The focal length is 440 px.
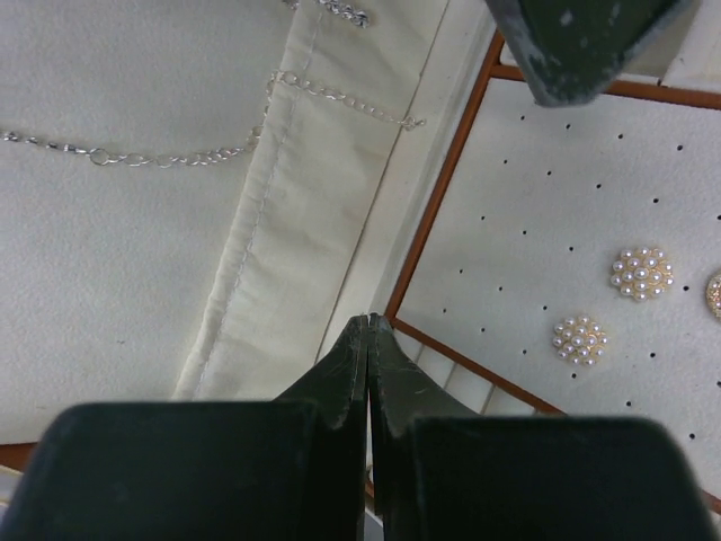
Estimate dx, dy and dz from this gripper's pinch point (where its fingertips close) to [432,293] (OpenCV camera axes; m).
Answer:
(0.022, -0.011, 0.003)

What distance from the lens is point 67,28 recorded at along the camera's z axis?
0.105 meters

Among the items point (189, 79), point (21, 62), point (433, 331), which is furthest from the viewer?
point (433, 331)

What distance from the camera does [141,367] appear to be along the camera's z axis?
144 millimetres

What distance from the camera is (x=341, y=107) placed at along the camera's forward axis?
14.8cm

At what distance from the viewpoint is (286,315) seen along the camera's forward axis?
0.165 m

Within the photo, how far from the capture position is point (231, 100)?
5.16 inches

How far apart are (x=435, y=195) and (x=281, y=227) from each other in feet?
0.179

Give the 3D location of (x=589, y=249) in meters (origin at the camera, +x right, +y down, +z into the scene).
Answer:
(0.063, -0.006, 0.124)

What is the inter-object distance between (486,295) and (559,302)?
2.2 centimetres

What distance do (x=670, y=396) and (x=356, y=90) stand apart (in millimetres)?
129

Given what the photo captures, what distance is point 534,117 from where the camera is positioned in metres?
0.135

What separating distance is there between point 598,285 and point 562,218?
0.072 ft

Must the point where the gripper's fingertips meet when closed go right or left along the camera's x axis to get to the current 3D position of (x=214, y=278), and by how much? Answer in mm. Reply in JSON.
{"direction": "left", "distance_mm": 52}

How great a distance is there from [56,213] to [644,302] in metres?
0.159

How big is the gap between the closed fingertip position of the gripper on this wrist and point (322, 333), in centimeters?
3.5

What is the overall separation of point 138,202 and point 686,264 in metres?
0.150

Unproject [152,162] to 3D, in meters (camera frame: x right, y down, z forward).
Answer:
(-0.061, -0.031, 0.125)

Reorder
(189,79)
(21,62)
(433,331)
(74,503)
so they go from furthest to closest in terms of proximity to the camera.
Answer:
(433,331), (189,79), (21,62), (74,503)

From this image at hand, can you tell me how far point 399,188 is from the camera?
0.538 ft

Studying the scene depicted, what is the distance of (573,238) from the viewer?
0.415 ft

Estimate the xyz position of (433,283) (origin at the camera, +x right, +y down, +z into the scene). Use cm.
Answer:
(2.3, 0.4, 15.2)

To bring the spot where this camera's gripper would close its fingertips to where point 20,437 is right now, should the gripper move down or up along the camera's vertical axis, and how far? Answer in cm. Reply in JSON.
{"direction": "down", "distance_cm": 3.0}

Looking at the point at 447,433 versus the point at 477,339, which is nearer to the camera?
the point at 447,433

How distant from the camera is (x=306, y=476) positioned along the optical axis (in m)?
0.037

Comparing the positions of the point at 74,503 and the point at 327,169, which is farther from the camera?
the point at 327,169
